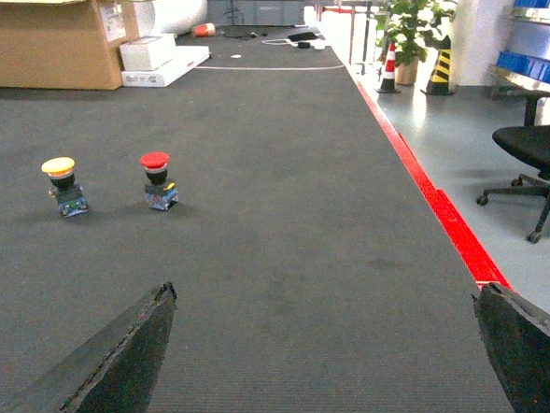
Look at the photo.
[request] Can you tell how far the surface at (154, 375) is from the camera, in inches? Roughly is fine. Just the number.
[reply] 4
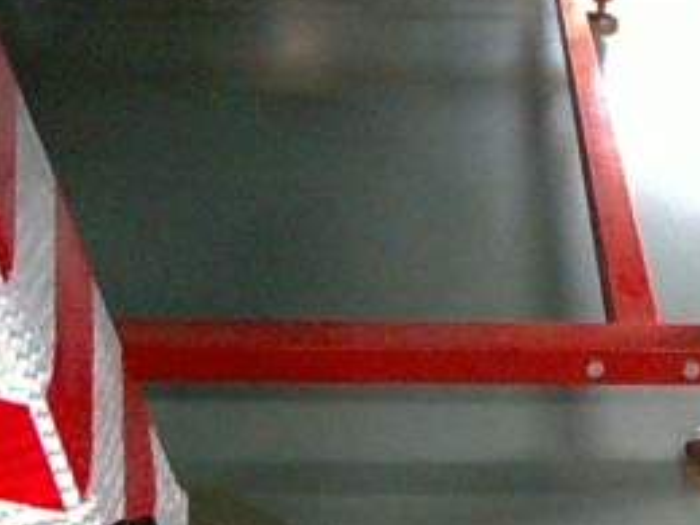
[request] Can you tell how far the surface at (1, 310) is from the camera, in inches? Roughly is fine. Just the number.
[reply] 22
